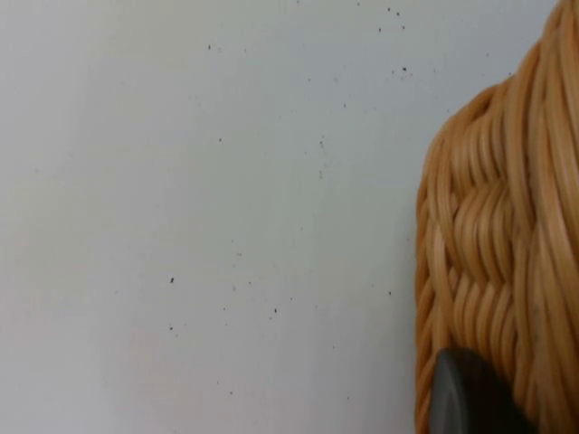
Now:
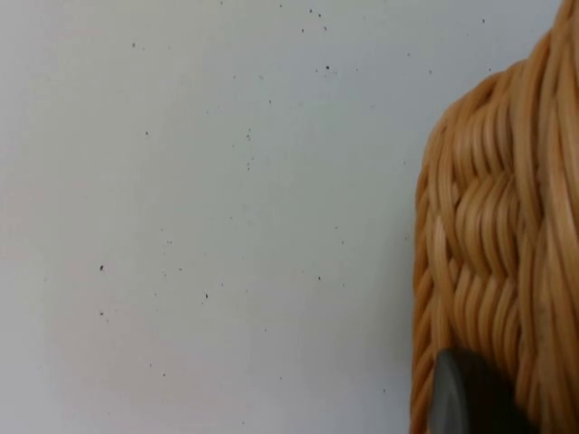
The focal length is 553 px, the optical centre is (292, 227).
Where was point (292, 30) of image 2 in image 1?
[370, 30]
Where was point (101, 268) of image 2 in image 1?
[172, 280]
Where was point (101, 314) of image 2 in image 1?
[171, 329]
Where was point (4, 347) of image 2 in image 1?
[74, 363]
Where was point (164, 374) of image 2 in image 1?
[232, 393]
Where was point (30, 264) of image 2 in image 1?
[102, 276]
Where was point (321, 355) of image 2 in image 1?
[392, 376]
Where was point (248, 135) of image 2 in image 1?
[322, 141]
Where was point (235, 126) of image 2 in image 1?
[309, 132]
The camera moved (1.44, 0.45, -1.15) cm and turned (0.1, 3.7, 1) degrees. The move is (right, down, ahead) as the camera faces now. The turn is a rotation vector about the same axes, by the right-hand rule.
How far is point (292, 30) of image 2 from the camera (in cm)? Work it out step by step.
Match in image 1: (370, 30)
Lens distortion: small
With the camera's turn undone = (370, 30) rotated by (-0.1, -3.7, -1) degrees = (330, 31)
Shift in x = 330 - 292 = 38 px
Pixels from centre = 330 - 292 = 38 px
Depth = (focal length * move right - pixels from centre * move ahead) / shift = (553 * 1.44 - 38 * (-1.15)) / 38 = (796.32 - (-43.7)) / 38 = 840.02 / 38 = 22.1 cm
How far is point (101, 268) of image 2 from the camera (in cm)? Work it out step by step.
Match in image 1: (172, 280)
Lens distortion: small
With the camera's turn undone = (172, 280) rotated by (-0.1, -3.7, -1) degrees = (135, 284)
Shift in x = 135 - 101 = 34 px
Pixels from centre = 135 - 292 = -157 px
Depth = (focal length * move right - pixels from centre * move ahead) / shift = (553 * 1.44 - (-157) * (-1.15)) / 34 = (796.32 - 180.55) / 34 = 615.77 / 34 = 18.1 cm
